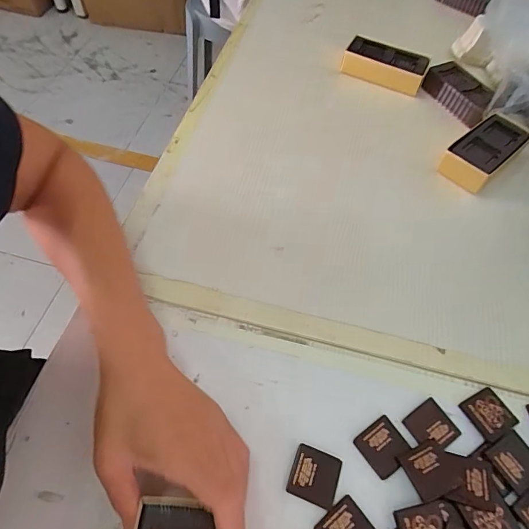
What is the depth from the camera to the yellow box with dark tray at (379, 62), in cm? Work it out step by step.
Opposite edges: (344, 52), (424, 77)
Physical span parallel to the image plane ≈ 11.9 cm
Span in pixels = √((424 - 344)² + (77 - 52)²) = 84 px
Focal length ≈ 400 px
Depth = focal length × physical span / span in pixels = 400 × 11.9 / 84 = 56.7 cm
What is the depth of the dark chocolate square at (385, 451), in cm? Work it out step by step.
Opposite edges: (366, 427), (398, 468)
Physical span parallel to the image plane ≈ 4.0 cm
Span in pixels = √((398 - 366)² + (468 - 427)²) = 52 px
Depth = focal length × physical span / span in pixels = 400 × 4.0 / 52 = 30.8 cm
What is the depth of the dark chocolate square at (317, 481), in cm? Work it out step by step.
Opposite edges: (324, 452), (308, 501)
Physical span parallel to the image plane ≈ 3.8 cm
Span in pixels = √((324 - 308)² + (501 - 452)²) = 52 px
Depth = focal length × physical span / span in pixels = 400 × 3.8 / 52 = 29.2 cm
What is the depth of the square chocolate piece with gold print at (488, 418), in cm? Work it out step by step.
Opposite edges: (472, 394), (504, 434)
Physical span parallel to the image plane ≈ 4.2 cm
Span in pixels = √((504 - 472)² + (434 - 394)²) = 51 px
Depth = focal length × physical span / span in pixels = 400 × 4.2 / 51 = 32.9 cm
